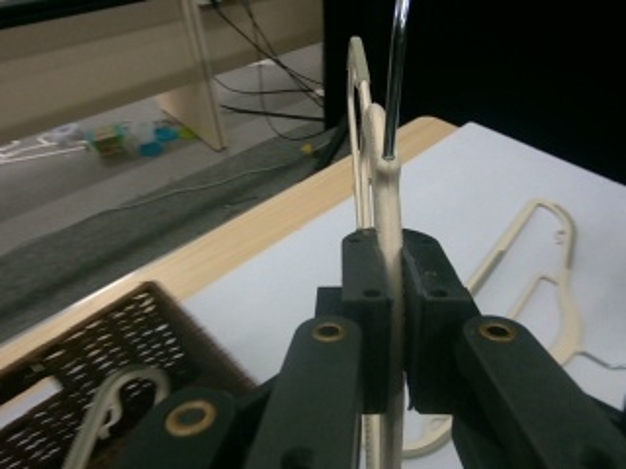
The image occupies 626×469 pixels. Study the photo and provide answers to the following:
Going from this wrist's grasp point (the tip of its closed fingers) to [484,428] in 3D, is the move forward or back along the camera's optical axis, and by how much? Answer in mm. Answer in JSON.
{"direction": "back", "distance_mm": 50}

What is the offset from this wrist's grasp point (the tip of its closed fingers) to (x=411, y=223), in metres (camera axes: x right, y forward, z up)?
(0.111, 0.439, 0.022)

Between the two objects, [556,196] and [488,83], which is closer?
[556,196]

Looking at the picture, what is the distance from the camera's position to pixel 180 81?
5.375ft

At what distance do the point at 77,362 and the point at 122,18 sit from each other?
1394 millimetres

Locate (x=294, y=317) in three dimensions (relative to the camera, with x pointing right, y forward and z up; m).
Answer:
(-0.019, 0.459, -0.089)

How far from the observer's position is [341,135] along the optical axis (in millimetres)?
1627

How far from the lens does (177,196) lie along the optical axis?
1.687 meters

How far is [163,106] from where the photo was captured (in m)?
2.157

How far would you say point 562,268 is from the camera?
476 millimetres

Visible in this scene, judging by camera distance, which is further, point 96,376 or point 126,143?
point 126,143

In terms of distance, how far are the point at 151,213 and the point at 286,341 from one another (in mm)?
1329

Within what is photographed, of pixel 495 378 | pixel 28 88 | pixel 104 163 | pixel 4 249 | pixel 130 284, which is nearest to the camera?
pixel 495 378

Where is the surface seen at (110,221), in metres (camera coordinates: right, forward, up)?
(-0.728, 1.607, 0.046)

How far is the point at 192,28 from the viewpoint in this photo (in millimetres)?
1533

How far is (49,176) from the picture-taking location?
72.31 inches

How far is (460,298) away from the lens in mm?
75

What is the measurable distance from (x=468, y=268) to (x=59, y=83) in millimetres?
1439

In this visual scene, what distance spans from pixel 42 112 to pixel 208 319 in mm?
1310

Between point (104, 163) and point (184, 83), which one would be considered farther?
point (104, 163)

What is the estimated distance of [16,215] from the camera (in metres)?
1.667

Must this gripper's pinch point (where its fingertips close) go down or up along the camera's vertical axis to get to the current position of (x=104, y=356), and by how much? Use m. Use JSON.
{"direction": "down", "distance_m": 0.090}

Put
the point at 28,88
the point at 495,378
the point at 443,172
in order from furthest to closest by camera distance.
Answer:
the point at 28,88
the point at 443,172
the point at 495,378

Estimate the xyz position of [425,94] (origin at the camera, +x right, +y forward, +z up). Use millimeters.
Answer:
(375, 1381, 465)

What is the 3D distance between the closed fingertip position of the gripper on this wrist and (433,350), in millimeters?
38

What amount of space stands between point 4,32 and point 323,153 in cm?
101.6

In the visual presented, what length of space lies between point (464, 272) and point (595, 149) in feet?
2.522
